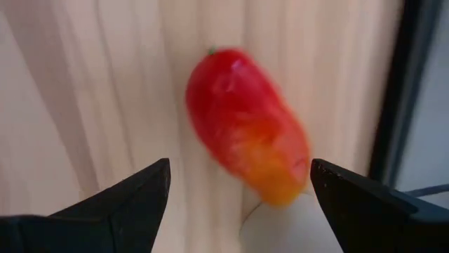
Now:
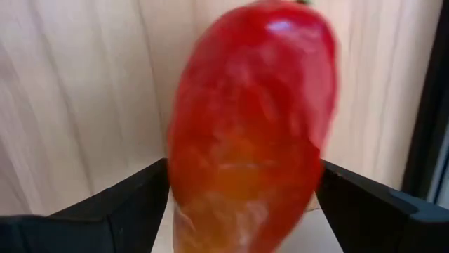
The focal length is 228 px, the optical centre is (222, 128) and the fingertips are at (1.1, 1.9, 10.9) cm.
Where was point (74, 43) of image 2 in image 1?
[126, 72]
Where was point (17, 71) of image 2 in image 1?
[94, 86]
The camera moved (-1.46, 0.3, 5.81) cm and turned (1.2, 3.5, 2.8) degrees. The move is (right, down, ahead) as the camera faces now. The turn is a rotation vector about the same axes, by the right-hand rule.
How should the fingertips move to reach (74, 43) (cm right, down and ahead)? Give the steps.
Match in image 1: (126, 72)
Lens distortion: small
With the camera's turn undone = (126, 72) rotated by (-1.2, -3.5, -2.8) degrees = (107, 81)
Disparity in y = 81 - 43 = 38 px
Pixels from centre = 81 - 128 = -47 px
Depth = (focal length * move down - pixels from centre * move ahead) / disparity = (228 * 0.3 - (-47) * 5.81) / 38 = (68.4 - (-273.07)) / 38 = 341.47 / 38 = 9.0 cm
Right of the camera = (x - centre x) * depth / focal length = (74 - 222) * 9.0 / 228 = -5.8 cm
Down from the camera = (y - centre y) * depth / focal length = (43 - 128) * 9.0 / 228 = -3.4 cm
From the fingertips = (right, down, depth) - fingertips = (-5.8, -3.4, 9.0) - (1.1, 1.9, 10.9) = (-6.9, -5.3, -1.9) cm
Is that point where the fingertips would close? no
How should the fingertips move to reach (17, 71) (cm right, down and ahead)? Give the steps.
Match in image 1: (94, 86)
Lens distortion: small
With the camera's turn undone = (94, 86) rotated by (-1.2, -3.5, -2.8) degrees = (74, 96)
Disparity in x = 74 - 17 = 57 px
Pixels from centre = 74 - 222 = -148 px
Depth = (focal length * move right - pixels from centre * move ahead) / disparity = (228 * (-1.46) - (-148) * 5.81) / 57 = (-332.88 - (-859.88)) / 57 = 527 / 57 = 9.2 cm
Right of the camera = (x - centre x) * depth / focal length = (17 - 222) * 9.2 / 228 = -8.3 cm
Down from the camera = (y - centre y) * depth / focal length = (71 - 128) * 9.2 / 228 = -2.3 cm
From the fingertips = (right, down, depth) - fingertips = (-8.3, -2.3, 9.2) - (1.1, 1.9, 10.9) = (-9.4, -4.2, -1.7) cm
Is that point where the fingertips would close? no
